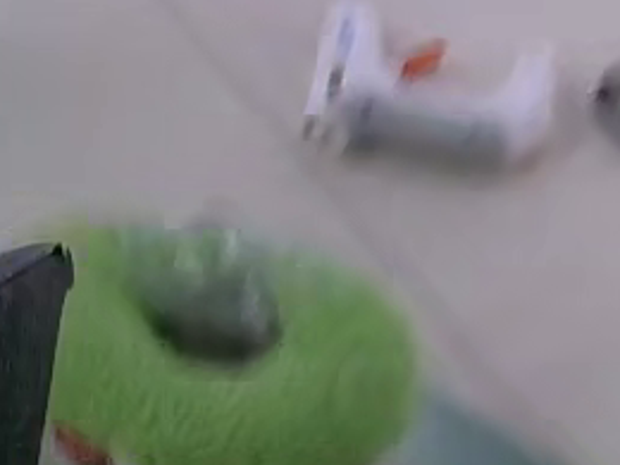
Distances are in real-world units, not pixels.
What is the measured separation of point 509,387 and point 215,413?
0.752 ft

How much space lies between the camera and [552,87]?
1.475 feet

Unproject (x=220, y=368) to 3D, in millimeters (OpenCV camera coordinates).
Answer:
(-15, 23, 159)

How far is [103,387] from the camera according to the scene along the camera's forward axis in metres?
0.15

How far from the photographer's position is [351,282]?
164 mm

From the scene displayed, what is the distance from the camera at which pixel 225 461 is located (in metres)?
0.14

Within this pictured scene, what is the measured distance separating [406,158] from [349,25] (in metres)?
0.08

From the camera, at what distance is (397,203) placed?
0.43 metres

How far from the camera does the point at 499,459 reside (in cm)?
33.3

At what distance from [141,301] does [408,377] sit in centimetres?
5.0

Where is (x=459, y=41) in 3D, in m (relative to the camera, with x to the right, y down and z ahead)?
(0.082, -0.105, 0.519)

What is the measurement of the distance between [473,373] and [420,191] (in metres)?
0.11

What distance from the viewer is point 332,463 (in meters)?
0.14

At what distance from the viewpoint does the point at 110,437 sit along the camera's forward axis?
0.15 meters

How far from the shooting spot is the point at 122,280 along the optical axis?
6.65 inches

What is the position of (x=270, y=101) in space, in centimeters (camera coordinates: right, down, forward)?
(-2.0, -6.9, 49.0)

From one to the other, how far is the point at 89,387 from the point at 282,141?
0.32 m
